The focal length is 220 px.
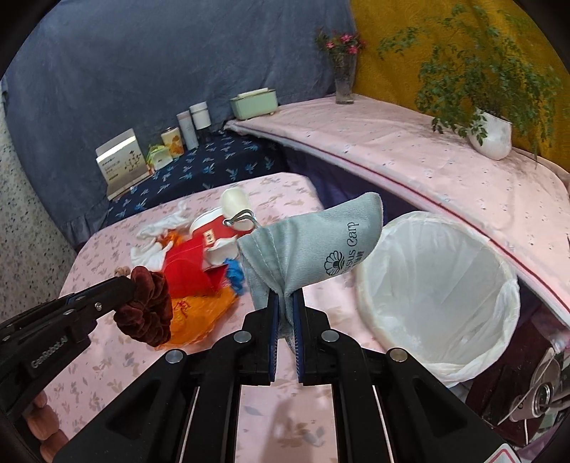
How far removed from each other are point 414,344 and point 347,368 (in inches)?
17.21

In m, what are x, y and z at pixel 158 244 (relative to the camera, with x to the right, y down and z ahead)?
(-0.212, 0.008, 0.321)

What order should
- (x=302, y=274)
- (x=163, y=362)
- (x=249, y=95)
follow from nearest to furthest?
(x=163, y=362) → (x=302, y=274) → (x=249, y=95)

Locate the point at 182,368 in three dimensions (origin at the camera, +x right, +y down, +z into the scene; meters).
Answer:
(-0.035, 0.044, 0.060)

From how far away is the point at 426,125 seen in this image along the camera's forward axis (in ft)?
1.99

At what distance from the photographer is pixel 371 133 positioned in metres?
0.56

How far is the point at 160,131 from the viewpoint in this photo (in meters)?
0.81

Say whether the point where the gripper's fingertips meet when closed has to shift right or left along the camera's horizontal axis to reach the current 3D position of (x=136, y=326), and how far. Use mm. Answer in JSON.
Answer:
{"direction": "left", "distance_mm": 112}

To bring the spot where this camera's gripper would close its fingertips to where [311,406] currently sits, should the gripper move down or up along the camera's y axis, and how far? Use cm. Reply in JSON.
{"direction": "down", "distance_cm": 12.6}

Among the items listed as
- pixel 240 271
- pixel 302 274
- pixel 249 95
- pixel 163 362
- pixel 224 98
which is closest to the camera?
pixel 163 362

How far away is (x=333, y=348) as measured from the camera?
0.234 ft

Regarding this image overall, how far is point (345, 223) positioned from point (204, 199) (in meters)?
0.42

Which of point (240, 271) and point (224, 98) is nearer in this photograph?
point (240, 271)

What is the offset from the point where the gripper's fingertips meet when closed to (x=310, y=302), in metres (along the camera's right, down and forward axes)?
(0.028, 0.039, 0.125)

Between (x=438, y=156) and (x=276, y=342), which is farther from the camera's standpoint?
(x=438, y=156)

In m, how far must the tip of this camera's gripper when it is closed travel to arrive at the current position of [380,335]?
0.14

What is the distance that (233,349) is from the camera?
70 millimetres

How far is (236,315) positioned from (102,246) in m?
0.46

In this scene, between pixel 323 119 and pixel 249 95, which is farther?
pixel 249 95

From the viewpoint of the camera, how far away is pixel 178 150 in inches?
33.97

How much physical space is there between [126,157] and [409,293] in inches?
44.61

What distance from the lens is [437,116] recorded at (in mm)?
448

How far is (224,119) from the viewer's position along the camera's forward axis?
952 mm

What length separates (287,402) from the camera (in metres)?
0.17

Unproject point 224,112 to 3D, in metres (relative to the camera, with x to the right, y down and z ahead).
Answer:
(-0.304, -0.623, 0.927)

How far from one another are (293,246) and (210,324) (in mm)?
173

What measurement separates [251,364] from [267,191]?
1.359 ft
